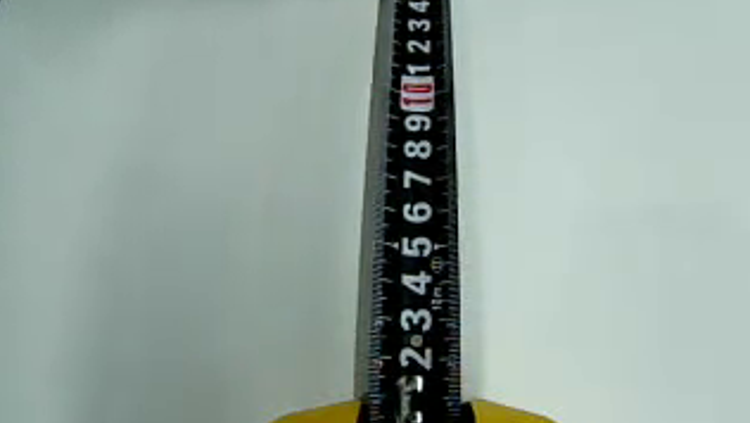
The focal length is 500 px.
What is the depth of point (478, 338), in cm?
14.0
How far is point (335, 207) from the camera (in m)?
0.158
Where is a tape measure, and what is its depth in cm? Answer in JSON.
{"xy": [414, 381], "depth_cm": 11.2}
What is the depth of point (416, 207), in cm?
13.4
